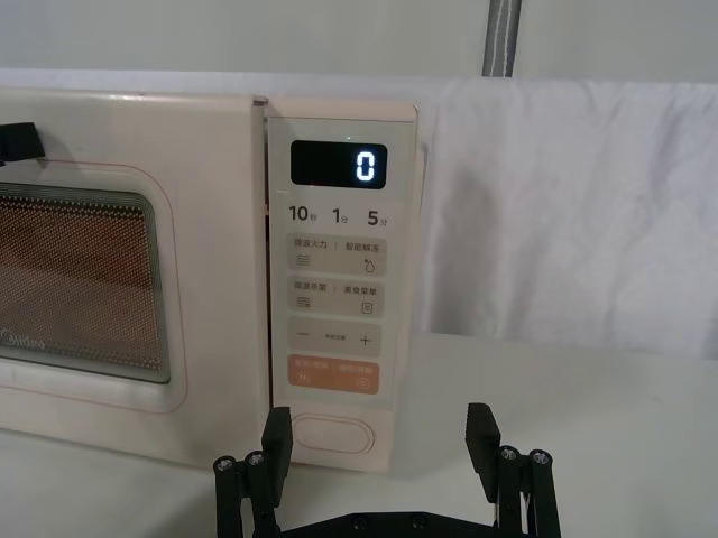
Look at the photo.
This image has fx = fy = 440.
**Question:** Need depth of the surface at [361, 137] from the camera. In millimetres, please.
**Answer:** 228

**Question:** What is the depth value of the surface at [472, 62]? In millimetres, please.
**Answer:** 672

**Question:** What distance is the surface at [328, 502] from the camera at? In millimetres, please.
**Answer:** 289

**Question:** Can you see whether the surface at [655, 281] or the surface at [81, 506] is farther from the camera?
**Answer:** surface at [655, 281]

**Question:** Does the surface at [511, 94] sit beyond the 700mm mark from the camera?
**Answer:** no

**Question:** The surface at [328, 502] and the surface at [586, 152]: distance? In millimetres, please.
**Answer:** 475

